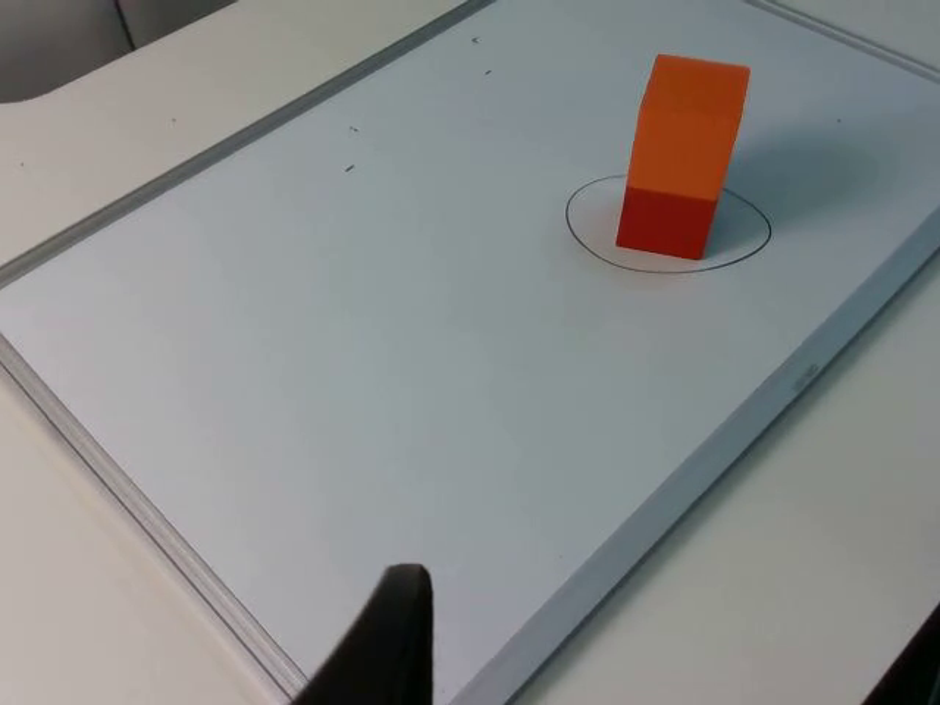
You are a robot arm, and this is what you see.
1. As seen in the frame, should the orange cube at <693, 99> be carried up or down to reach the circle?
Down
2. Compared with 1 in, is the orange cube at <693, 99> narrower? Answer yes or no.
No
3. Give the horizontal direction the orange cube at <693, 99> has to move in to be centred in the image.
Left
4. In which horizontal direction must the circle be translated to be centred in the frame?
Left
